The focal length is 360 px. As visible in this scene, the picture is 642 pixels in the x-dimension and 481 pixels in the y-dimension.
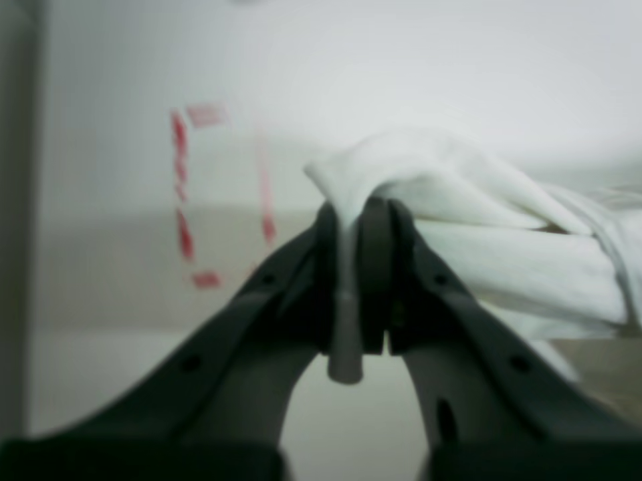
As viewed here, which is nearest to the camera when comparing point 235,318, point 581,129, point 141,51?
point 235,318

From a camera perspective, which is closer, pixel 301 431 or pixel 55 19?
pixel 301 431

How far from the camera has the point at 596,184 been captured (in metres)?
0.27

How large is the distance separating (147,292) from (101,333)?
0.05m

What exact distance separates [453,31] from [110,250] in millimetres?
385

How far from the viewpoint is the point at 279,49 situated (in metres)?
0.38

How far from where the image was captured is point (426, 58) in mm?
332

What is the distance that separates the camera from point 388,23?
352mm

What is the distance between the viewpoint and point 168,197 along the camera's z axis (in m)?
0.36

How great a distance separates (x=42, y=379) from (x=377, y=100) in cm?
38.9

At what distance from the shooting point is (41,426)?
1.083ft

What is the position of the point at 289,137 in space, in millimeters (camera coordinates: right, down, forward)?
(-28, -97, 348)

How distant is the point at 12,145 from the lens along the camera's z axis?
0.49m

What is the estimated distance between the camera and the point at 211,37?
0.40 m

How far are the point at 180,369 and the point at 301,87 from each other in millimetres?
340

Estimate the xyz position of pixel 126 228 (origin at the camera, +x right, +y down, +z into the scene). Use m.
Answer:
(-0.184, -0.011, 0.369)

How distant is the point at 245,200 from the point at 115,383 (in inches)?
7.53

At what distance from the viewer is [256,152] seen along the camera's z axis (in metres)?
0.35

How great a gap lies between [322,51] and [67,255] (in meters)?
0.32

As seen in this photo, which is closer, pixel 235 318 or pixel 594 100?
pixel 235 318

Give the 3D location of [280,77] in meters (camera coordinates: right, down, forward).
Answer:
(-0.038, -0.161, 0.367)

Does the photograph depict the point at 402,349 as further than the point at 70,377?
No

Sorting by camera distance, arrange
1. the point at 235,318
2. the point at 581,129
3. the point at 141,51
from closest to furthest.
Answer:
1. the point at 235,318
2. the point at 581,129
3. the point at 141,51
